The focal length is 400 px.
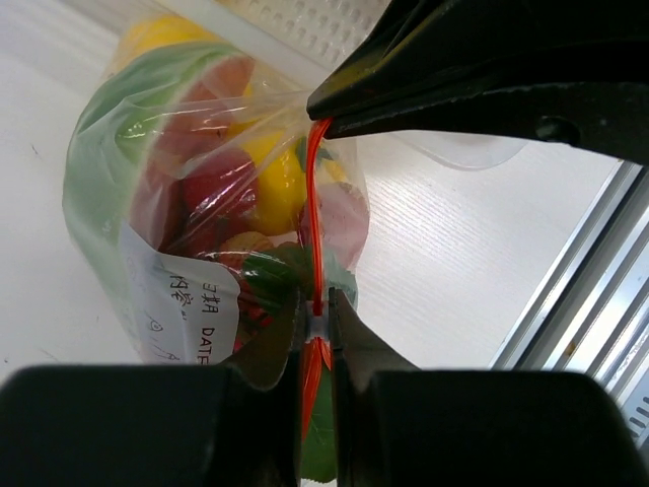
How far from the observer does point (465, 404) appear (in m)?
0.032

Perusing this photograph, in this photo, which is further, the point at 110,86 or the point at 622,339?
the point at 622,339

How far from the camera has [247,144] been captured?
0.164 metres

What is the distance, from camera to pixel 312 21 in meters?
0.285

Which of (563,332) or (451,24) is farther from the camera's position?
(563,332)

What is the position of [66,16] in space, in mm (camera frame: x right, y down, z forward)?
(-180, -160, 272)

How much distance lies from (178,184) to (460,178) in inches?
9.08

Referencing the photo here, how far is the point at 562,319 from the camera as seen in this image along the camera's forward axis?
34.3 centimetres

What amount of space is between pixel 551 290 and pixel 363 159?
198mm

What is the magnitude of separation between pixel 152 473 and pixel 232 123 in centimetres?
15.9

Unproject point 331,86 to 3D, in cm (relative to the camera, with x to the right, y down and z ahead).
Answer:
(0.2, -5.0, 12.3)

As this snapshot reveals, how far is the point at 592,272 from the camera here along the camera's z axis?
341mm

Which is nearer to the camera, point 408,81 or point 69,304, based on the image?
point 408,81

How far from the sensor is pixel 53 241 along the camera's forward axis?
0.290 m

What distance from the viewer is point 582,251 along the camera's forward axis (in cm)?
34.0

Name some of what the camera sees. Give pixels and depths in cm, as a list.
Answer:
- zip-top bag [101,183]: 14.9 cm
- white label [187,305]: 13.2 cm
- zipper [315,202]: 15.0 cm
- food [269,188]: 15.9 cm

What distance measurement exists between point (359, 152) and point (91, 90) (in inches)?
7.81

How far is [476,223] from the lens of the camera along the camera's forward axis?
0.319 m
